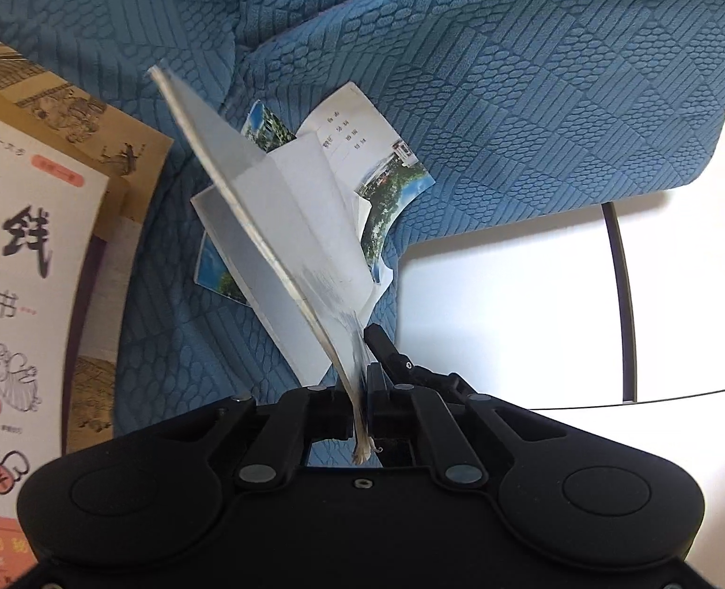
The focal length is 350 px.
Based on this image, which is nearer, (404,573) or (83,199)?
(404,573)

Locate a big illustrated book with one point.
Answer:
(29,273)

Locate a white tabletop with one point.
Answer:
(504, 319)

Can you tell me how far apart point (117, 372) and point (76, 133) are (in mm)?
133

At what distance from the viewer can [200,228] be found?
22.3 centimetres

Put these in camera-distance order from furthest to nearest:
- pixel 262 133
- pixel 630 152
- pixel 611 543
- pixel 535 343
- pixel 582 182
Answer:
pixel 535 343, pixel 582 182, pixel 630 152, pixel 262 133, pixel 611 543

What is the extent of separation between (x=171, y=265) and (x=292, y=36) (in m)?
0.210

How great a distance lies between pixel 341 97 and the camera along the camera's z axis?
31.5cm

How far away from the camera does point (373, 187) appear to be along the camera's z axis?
41.5 centimetres

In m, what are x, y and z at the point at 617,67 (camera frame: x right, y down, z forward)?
(0.246, -0.217, 0.220)

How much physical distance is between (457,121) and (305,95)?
15.7cm

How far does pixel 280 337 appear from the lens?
0.931 feet

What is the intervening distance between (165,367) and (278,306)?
11.3cm

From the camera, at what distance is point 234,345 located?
24.4 centimetres

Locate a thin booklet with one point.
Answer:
(278, 216)

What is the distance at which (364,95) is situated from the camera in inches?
12.40

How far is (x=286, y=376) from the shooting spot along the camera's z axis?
0.292m

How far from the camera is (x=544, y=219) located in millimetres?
534

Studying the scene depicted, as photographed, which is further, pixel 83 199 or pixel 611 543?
pixel 83 199

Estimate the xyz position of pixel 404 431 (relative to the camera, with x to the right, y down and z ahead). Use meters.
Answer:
(0.012, 0.041, 0.099)
